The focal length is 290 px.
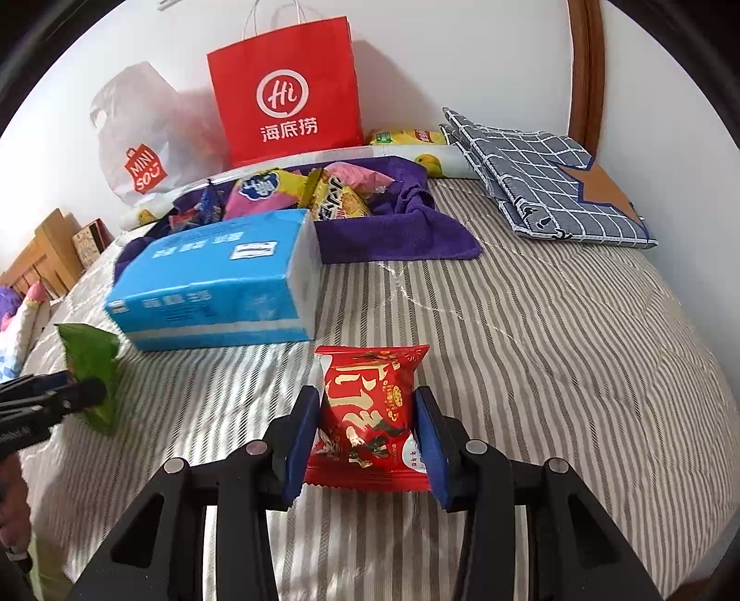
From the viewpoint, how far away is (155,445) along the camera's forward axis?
0.414ft

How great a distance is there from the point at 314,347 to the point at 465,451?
0.388 feet

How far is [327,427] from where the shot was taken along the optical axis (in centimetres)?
10.4

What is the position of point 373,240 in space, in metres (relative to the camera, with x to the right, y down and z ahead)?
(0.006, -0.064, 0.219)

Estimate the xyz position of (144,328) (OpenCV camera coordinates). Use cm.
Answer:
(-15.9, 0.4, 15.8)

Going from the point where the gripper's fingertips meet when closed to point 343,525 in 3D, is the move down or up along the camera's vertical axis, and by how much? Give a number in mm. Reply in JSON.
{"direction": "down", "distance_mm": 53}

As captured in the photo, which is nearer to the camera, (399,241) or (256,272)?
(256,272)

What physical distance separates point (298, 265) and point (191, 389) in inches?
4.14

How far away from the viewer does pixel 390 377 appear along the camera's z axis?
10.7 centimetres

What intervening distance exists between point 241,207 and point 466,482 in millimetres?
253

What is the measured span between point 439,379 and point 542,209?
0.217 metres

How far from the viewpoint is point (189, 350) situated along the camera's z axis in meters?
0.177

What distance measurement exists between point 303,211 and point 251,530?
18.8cm

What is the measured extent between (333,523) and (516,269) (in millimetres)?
223

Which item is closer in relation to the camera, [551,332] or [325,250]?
[551,332]

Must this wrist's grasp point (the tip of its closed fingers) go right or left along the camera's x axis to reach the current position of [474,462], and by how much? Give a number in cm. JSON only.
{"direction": "right", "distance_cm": 2.9}

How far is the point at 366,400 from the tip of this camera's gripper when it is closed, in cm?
2.7

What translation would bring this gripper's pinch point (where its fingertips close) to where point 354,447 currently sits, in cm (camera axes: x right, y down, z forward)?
(-0.6, 1.1, -2.9)

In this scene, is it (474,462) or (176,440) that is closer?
(474,462)

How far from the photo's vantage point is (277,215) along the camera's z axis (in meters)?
0.181

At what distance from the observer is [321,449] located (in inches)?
4.14

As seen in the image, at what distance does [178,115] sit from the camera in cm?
31.0

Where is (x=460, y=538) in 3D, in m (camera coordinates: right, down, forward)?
(0.041, 0.094, 0.092)

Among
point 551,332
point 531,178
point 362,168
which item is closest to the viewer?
point 551,332

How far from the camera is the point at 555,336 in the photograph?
16.3cm

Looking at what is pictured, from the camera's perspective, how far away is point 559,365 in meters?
0.146

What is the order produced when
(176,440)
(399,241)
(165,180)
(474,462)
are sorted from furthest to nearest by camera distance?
(165,180) > (399,241) > (176,440) > (474,462)
